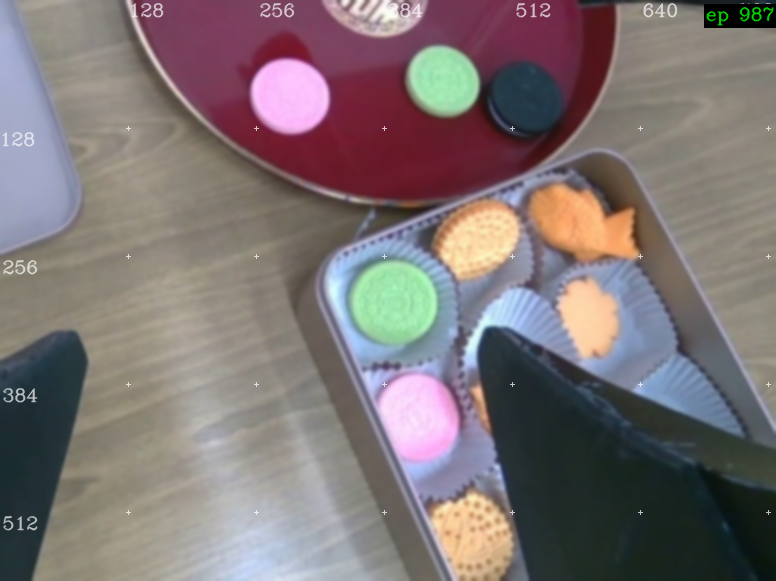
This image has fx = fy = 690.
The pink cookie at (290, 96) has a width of 4.5cm.
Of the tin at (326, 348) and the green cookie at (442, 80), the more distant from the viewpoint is the green cookie.
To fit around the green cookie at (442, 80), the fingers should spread 4.5cm.
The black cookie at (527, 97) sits 40.3cm from the camera.
